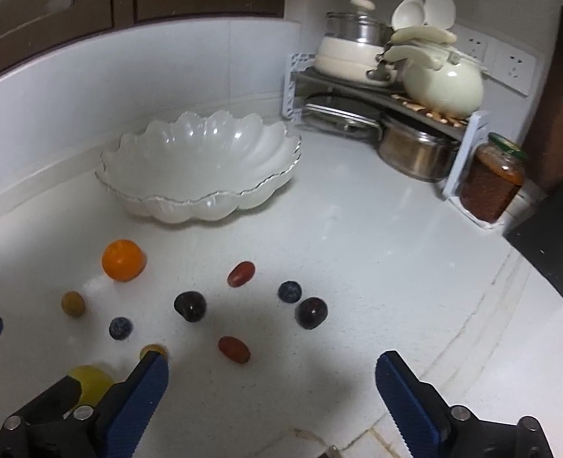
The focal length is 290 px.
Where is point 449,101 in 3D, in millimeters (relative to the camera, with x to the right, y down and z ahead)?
(281, -226, 388)

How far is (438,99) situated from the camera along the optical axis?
39.5 centimetres

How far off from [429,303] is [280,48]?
602 millimetres

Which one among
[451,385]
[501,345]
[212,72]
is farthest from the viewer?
[212,72]

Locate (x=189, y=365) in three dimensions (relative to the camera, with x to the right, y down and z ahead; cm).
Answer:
(-7.7, 11.1, 20.7)

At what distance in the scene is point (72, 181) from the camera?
1.378 feet

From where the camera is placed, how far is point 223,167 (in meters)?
0.437

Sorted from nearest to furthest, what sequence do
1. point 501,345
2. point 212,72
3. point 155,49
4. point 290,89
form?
1. point 501,345
2. point 155,49
3. point 212,72
4. point 290,89

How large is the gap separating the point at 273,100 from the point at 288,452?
2.210 feet

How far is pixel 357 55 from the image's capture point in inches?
17.76

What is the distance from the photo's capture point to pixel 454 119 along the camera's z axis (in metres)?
0.413

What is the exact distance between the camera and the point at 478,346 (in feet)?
0.766

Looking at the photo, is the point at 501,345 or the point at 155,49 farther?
the point at 155,49

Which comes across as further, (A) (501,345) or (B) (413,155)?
(B) (413,155)

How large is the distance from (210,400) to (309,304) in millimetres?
116

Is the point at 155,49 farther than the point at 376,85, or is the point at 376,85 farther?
the point at 376,85

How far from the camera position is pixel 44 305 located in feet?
0.748

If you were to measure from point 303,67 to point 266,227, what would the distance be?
42.4cm

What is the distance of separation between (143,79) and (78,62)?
13.6 cm

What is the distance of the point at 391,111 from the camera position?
47.5 centimetres

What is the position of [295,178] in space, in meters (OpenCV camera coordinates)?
(0.022, -0.079, 0.440)

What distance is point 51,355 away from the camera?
0.187m

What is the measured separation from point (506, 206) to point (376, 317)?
13.70 inches
